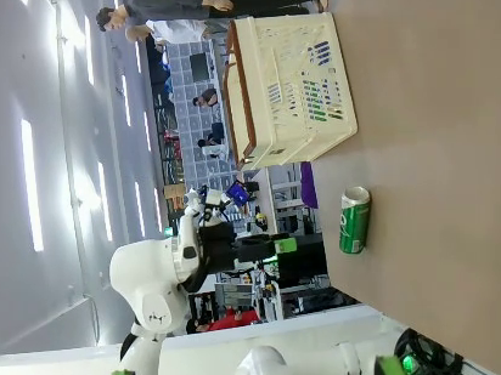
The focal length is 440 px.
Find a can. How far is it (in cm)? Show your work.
Pixel: (355, 222)
Endpoints: (353, 254), (356, 187)
Size in the image = √((356 - 353)² + (254 - 187)²) = 67 px
Physical size ≈ 13.3 cm
Depth = focal length × physical size / size in the image = 440 × 13.3 / 67 = 87.3 cm
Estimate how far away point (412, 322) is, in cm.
66.1
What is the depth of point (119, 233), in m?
4.869
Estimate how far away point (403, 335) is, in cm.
90.5
